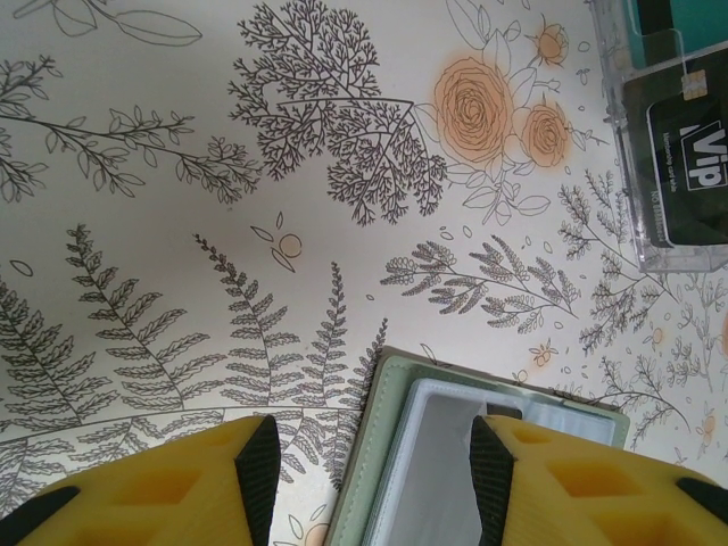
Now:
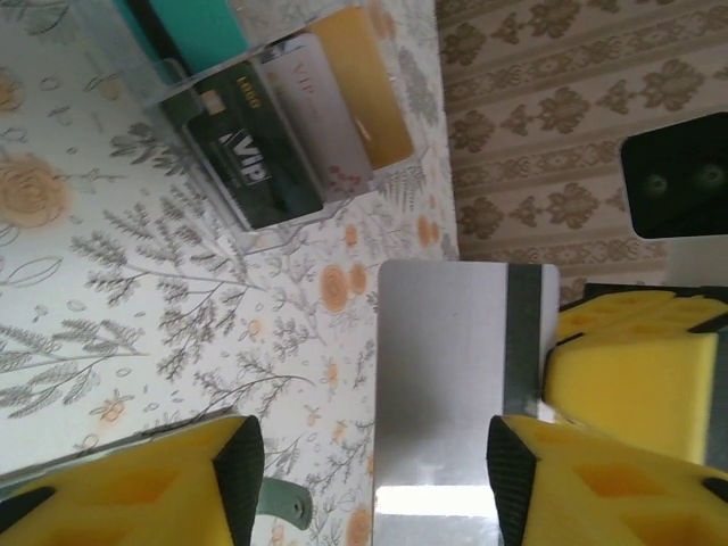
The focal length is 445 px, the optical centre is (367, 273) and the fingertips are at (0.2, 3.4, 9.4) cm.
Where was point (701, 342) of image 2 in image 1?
out of view
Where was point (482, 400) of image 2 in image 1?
out of view
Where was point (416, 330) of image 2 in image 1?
out of view
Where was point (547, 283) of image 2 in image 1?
out of view
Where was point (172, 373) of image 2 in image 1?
[588, 346]
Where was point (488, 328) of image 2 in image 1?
out of view
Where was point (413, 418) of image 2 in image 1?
out of view
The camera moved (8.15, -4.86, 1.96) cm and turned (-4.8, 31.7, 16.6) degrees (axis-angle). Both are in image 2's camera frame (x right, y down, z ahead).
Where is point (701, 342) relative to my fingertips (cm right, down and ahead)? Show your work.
Match in image 1: out of view, so can't triangulate
Depth: about 10.3 cm
Right of the camera = (x - centre x) * depth / focal length = (701 - 367) * 10.3 / 445 = 7.7 cm
Down from the camera = (y - centre y) * depth / focal length = (342 - 273) * 10.3 / 445 = 1.6 cm
Offset = (right, down, depth) - fingertips = (7.7, 1.6, 10.3) - (0.2, 3.4, 9.4) = (7.5, -1.8, 0.9) cm
Between the fingers? no
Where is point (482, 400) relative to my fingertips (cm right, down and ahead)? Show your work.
Match in image 1: out of view, so can't triangulate
Depth: about 10.9 cm
Right of the camera = (x - centre x) * depth / focal length = (482 - 367) * 10.9 / 445 = 2.8 cm
Down from the camera = (y - centre y) * depth / focal length = (400 - 273) * 10.9 / 445 = 3.1 cm
Offset = (right, down, depth) - fingertips = (2.8, 3.1, 10.9) - (0.2, 3.4, 9.4) = (2.6, -0.3, 1.5) cm
Between the fingers? no
